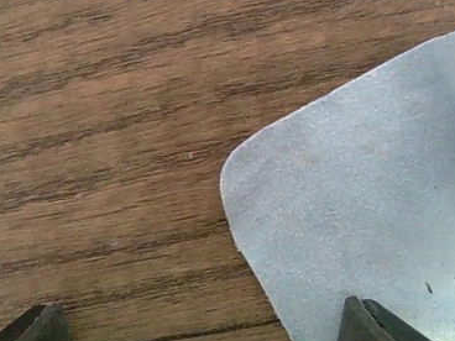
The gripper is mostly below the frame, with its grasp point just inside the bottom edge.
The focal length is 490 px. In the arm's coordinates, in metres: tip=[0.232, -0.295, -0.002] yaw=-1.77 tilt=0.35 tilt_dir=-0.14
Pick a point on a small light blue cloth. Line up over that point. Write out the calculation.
Small light blue cloth: at (425, 190)
Going straight down, the gripper lands at: (205, 327)
Offset right in the picture ≈ 0.043 m
Offset up in the picture ≈ 0.027 m
Picture right, in the arm's axes = (cos(yaw), sin(yaw)) = (cos(-1.77), sin(-1.77)) = (-0.198, -0.980)
Picture up, in the arm's axes = (-sin(yaw), cos(yaw)) = (0.980, -0.198)
Move = offset right × picture right + offset up × picture up = 0.043 × (-0.198, -0.980) + 0.027 × (0.980, -0.198) = (0.018, -0.047) m
Goal = tip + move = (0.232, -0.295) + (0.018, -0.047) = (0.250, -0.342) m
Length of the move = √(0.018² + (-0.047)²) = 0.050 m
Lined up before the move (within 0.02 m)? 0.050 ≥ 0.02, so no
